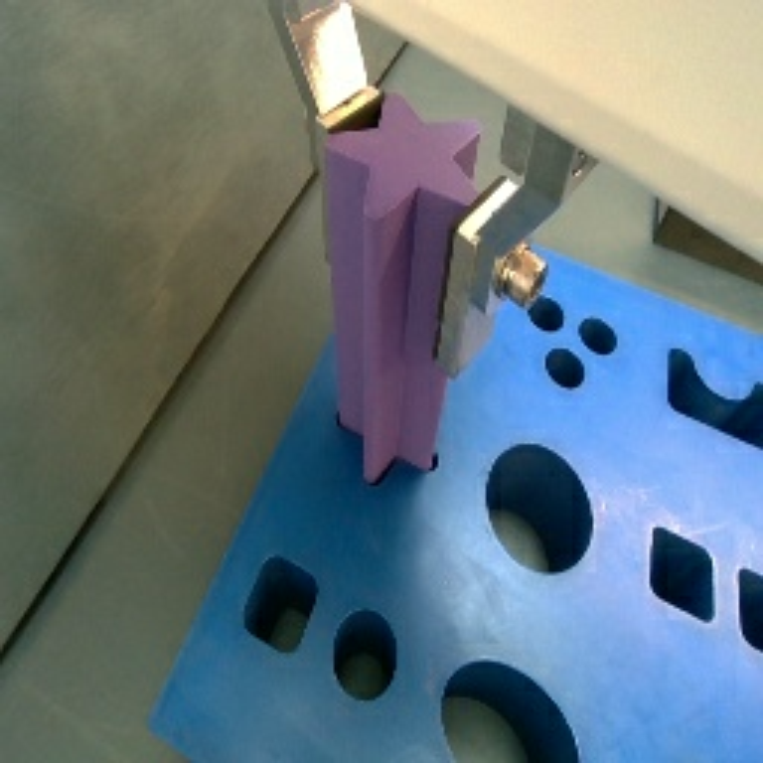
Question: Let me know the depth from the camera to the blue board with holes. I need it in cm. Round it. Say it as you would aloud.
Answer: seventeen centimetres

